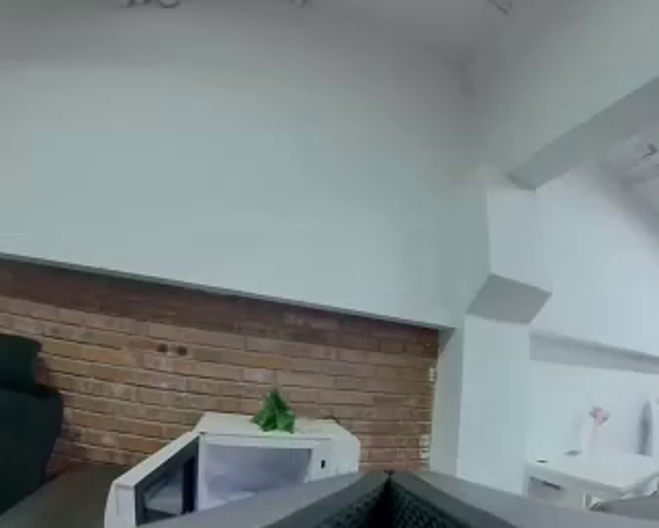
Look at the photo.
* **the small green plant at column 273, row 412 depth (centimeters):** 78.4
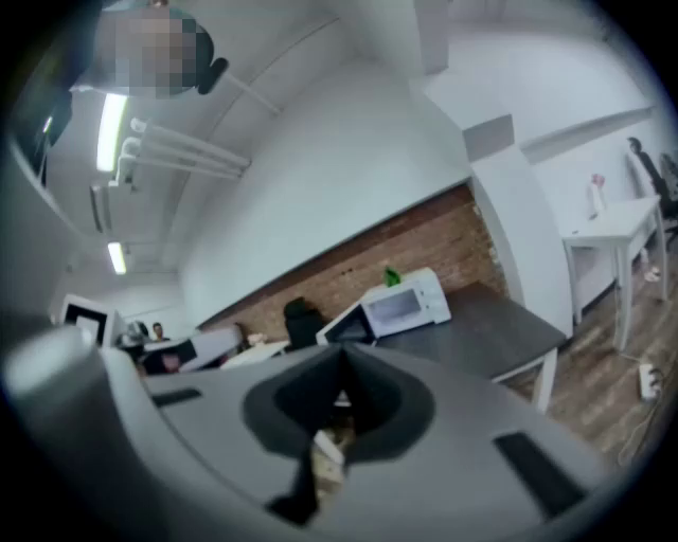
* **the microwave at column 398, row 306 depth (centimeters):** 104.0
